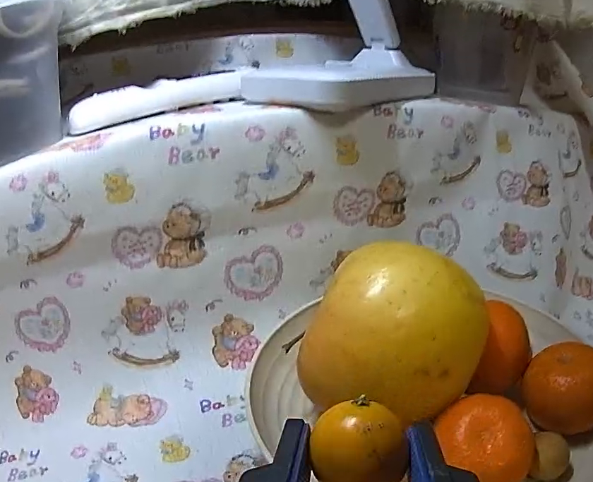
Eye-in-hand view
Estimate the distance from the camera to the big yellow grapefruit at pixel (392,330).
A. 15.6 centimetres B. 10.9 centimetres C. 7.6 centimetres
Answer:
A.
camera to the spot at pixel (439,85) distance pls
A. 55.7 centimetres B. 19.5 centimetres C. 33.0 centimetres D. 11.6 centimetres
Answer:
C.
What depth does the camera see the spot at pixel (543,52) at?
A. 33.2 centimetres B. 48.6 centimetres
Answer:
A.
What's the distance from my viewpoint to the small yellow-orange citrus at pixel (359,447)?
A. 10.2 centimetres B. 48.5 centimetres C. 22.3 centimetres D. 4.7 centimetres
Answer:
A.
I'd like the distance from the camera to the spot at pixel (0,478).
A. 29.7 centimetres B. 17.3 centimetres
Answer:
B.
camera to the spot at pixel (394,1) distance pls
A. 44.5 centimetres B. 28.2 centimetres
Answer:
B.
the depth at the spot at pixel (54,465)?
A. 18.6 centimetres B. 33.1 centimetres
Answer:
A.
